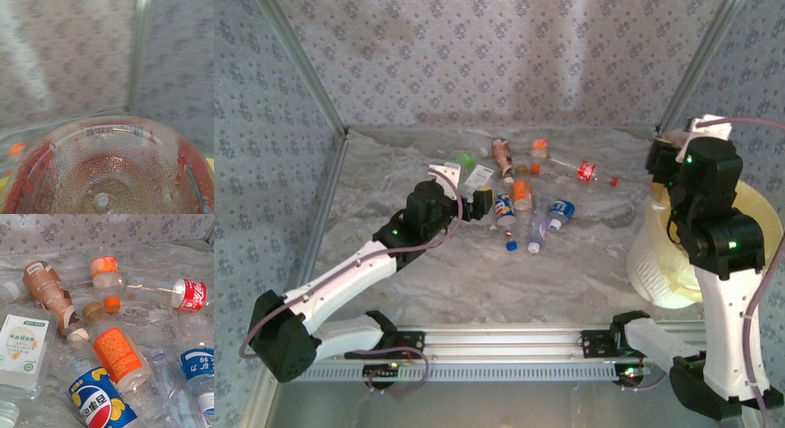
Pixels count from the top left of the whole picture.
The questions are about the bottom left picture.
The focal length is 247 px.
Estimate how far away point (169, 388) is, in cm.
38.5
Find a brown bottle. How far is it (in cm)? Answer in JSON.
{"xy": [49, 295], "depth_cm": 40.1}
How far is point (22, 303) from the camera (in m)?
0.441
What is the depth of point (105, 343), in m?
0.357
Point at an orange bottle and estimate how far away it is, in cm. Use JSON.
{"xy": [119, 356], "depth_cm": 33.8}
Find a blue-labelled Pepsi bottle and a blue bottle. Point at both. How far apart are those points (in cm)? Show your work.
Blue-labelled Pepsi bottle: at (100, 406), depth ≈ 28.5 cm
Blue bottle: at (204, 368), depth ≈ 35.5 cm
Difference in the image plane ≈ 15.2 cm
Depth difference = 35.5 − 28.5 = 7.0 cm
Total distance = √(difference in the image plane² + depth difference²) = √(15.2² + 7.0²) = 16.7 cm
